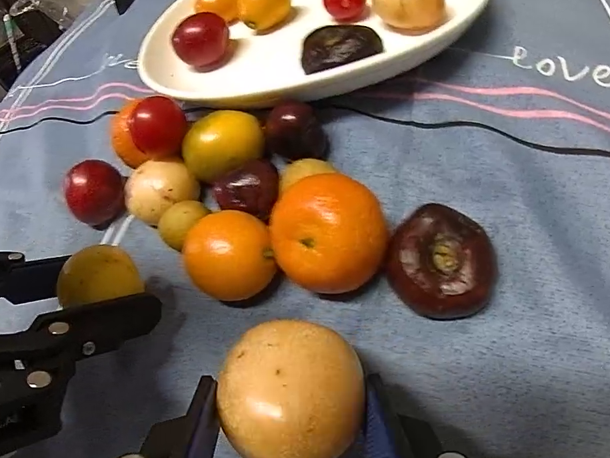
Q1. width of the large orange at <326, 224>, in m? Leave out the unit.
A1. 0.041

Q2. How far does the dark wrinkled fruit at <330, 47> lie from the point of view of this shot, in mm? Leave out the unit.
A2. 189

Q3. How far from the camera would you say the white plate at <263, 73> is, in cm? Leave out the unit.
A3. 23.5

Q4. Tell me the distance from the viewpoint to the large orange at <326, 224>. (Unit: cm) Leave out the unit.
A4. 13.6

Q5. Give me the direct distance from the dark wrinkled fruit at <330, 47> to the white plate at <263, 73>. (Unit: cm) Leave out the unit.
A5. 6.0

